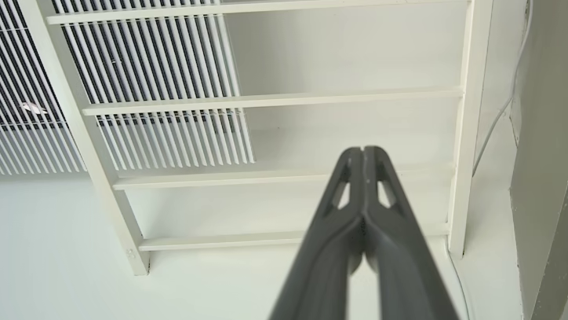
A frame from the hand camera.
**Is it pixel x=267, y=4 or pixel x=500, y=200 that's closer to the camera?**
Pixel x=267, y=4

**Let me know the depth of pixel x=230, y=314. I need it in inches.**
43.5 in

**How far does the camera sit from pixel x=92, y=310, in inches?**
46.4 in

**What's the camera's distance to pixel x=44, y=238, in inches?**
49.7 in

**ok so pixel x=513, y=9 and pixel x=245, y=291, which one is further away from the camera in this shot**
Pixel x=245, y=291

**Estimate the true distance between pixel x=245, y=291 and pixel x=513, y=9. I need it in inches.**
40.1 in

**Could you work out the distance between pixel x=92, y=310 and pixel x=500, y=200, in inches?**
46.1 in

